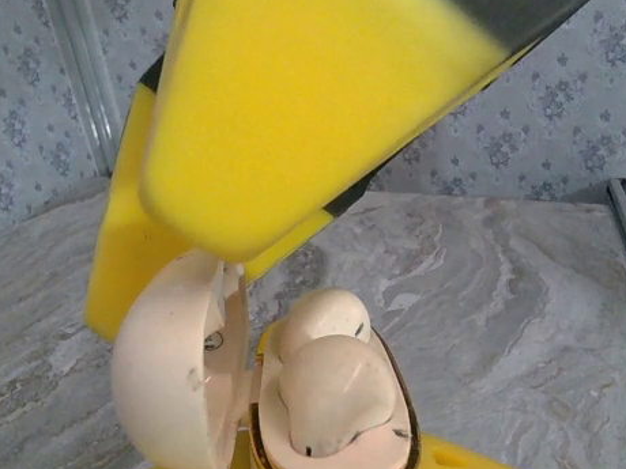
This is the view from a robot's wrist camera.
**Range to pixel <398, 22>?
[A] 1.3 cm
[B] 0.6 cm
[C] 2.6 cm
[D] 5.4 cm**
[D]

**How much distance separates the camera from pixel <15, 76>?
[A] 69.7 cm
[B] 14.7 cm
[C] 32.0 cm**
[A]

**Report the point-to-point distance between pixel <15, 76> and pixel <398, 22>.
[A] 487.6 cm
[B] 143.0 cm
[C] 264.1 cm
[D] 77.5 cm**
[D]

